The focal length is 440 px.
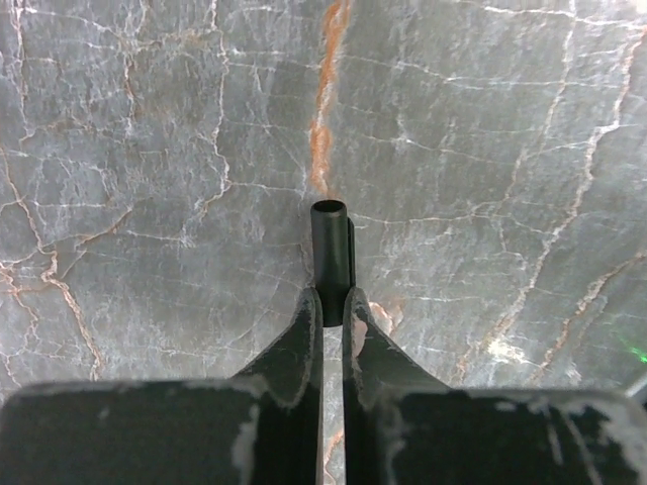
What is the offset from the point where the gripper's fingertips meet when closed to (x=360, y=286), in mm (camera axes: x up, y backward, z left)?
(3, -6, -9)

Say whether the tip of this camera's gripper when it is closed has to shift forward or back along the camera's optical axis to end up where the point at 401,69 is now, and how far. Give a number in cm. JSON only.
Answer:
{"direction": "back", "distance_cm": 2.8}

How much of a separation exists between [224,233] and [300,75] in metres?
0.06

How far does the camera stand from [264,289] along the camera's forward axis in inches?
6.22

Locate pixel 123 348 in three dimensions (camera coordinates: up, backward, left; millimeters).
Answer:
(-41, -173, 78)

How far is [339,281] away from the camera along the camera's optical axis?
0.439 ft

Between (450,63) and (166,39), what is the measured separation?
0.257 feet

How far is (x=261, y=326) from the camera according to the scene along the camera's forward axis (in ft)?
0.54

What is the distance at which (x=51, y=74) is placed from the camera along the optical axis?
4.98 inches

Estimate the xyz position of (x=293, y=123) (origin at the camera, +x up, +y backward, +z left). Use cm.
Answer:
(3.5, -13.0, 0.9)

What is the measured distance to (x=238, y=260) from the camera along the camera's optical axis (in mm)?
153

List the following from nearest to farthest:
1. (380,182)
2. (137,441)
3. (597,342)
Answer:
(137,441) < (380,182) < (597,342)

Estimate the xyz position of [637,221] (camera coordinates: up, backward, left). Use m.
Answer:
(0.007, -0.139, -0.104)

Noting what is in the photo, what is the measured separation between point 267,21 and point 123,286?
0.338 ft

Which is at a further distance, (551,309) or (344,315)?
(551,309)

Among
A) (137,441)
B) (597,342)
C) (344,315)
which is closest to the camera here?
(137,441)

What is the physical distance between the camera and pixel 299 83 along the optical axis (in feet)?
0.41

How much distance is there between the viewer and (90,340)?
0.17 m

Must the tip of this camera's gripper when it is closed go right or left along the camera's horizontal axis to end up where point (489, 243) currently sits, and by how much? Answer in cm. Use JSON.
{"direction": "right", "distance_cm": 5.2}

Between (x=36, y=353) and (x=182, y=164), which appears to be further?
(x=36, y=353)

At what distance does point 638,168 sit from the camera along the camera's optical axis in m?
0.13

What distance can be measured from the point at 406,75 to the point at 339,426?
3.69 inches

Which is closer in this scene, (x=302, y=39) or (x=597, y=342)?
(x=302, y=39)

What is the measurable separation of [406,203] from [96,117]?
0.320 feet

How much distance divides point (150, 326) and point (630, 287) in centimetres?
17.7

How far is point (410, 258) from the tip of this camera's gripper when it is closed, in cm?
2.9

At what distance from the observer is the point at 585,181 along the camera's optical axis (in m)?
0.13
